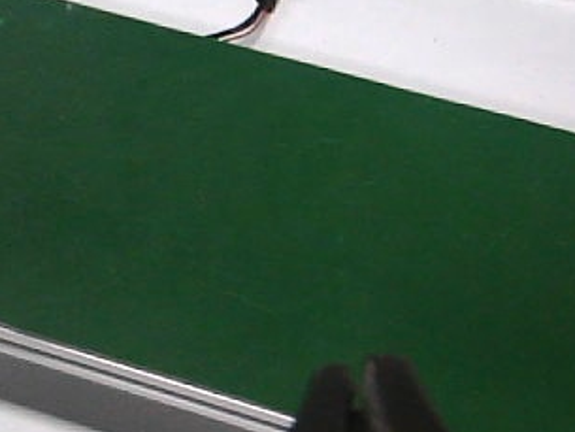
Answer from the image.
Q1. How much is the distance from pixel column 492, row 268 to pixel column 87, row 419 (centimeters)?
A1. About 16.4 centimeters.

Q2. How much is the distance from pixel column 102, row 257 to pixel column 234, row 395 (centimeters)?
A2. About 7.1 centimeters.

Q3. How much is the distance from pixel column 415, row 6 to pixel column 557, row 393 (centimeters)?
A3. About 26.4 centimeters.

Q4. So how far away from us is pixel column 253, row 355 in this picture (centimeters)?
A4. That's 31.3 centimeters.

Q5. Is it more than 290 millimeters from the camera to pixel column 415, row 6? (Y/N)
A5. Y

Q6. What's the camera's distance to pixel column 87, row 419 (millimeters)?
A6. Looks like 365 millimeters.

